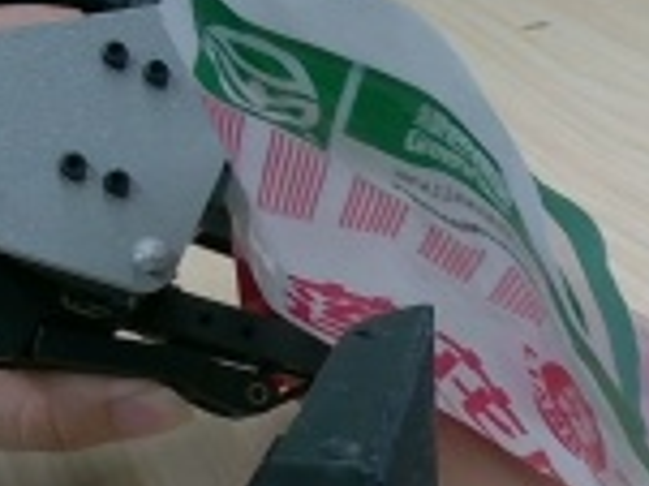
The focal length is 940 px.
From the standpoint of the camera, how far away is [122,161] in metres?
0.166

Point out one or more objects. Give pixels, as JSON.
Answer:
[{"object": "packet", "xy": [423, 238]}]

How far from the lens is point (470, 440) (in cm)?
29.6

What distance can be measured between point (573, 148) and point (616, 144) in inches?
0.77

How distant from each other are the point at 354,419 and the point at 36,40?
10.7 cm

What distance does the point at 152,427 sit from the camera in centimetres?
22.1

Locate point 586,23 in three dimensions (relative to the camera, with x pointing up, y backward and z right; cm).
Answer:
(12.0, -50.1, 14.2)

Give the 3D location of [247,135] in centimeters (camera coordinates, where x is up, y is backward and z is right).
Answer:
(1.7, -16.2, -1.2)

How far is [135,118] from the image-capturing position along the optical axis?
0.168 meters

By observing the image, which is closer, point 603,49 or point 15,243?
point 15,243

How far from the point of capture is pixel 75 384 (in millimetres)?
219

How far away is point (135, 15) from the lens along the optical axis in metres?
0.170

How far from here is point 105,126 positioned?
166 mm

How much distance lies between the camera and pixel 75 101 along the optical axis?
164mm

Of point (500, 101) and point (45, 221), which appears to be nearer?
point (45, 221)

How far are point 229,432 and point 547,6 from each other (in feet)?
1.053

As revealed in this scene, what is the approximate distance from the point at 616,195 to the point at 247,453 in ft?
0.598

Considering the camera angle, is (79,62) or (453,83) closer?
(453,83)
